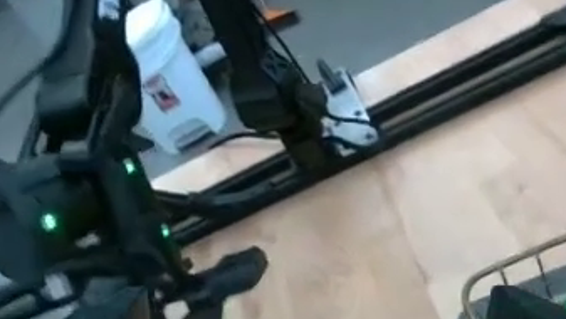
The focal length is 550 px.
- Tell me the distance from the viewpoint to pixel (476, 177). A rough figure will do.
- 60cm.
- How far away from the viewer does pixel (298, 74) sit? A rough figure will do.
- About 64cm.
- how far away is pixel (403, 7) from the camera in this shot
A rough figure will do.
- Its depth is about 266cm.
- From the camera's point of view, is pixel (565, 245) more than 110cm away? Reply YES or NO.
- NO
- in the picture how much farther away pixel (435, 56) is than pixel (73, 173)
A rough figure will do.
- Pixel (435, 56) sits 39cm further back.
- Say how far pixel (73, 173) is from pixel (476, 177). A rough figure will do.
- About 42cm.
